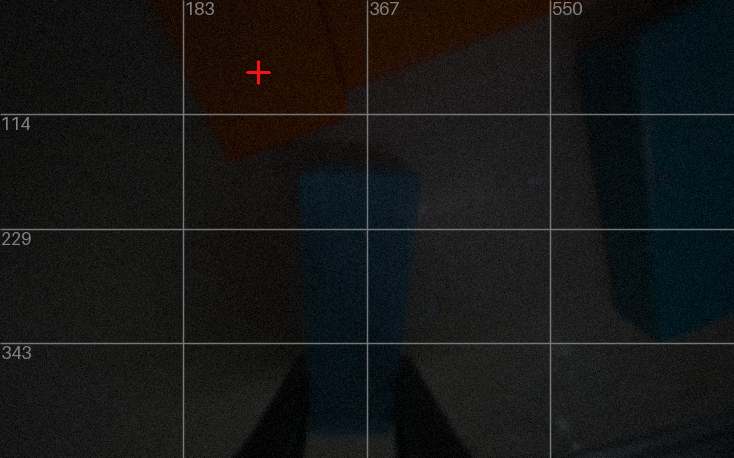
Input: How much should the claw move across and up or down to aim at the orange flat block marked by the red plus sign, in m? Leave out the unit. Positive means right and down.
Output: [-0.020, -0.090]
